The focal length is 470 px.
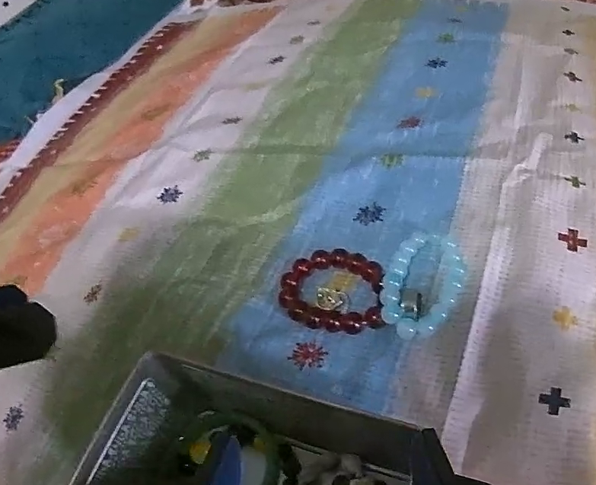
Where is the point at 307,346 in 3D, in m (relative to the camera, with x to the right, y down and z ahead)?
(0.006, 0.061, 0.272)

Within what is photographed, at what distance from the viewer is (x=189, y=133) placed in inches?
19.20

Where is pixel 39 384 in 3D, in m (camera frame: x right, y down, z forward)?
(-0.193, 0.095, 0.297)

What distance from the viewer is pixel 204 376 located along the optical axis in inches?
8.20

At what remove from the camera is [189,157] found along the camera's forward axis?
45.4 centimetres

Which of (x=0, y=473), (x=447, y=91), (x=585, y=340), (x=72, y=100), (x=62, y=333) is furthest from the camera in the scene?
(x=72, y=100)

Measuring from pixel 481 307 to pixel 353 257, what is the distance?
3.61 inches

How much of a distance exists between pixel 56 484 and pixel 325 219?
0.853 feet

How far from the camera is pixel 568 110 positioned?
0.356m

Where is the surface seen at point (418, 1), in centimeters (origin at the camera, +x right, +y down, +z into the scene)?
(16.0, -35.2, 59.3)

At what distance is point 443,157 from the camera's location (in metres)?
0.350

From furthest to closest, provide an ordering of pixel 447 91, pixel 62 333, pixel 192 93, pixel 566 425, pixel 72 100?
pixel 72 100
pixel 192 93
pixel 447 91
pixel 62 333
pixel 566 425

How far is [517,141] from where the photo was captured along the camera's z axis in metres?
0.342

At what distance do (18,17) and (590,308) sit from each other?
44.16 inches

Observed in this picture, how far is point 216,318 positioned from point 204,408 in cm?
7.1

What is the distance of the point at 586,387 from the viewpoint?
0.658 ft

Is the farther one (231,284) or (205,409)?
(231,284)

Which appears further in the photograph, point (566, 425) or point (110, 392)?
point (110, 392)

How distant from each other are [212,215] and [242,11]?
536 millimetres

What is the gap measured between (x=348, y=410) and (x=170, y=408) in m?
0.107

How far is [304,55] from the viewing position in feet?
1.764

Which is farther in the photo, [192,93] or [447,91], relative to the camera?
[192,93]

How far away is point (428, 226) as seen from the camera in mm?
309
